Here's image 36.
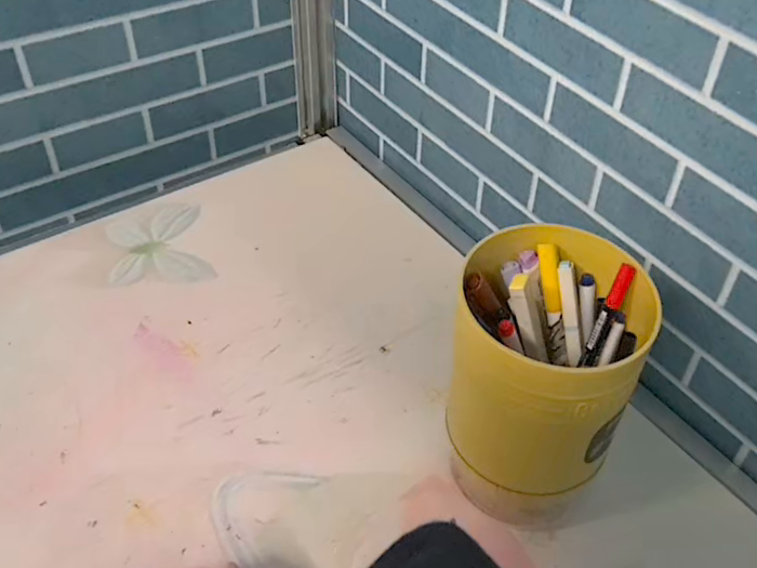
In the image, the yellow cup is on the right.
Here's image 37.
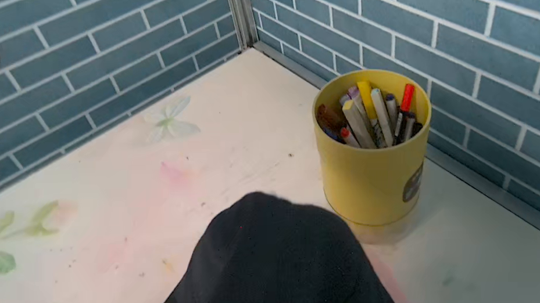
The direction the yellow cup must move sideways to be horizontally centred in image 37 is left.
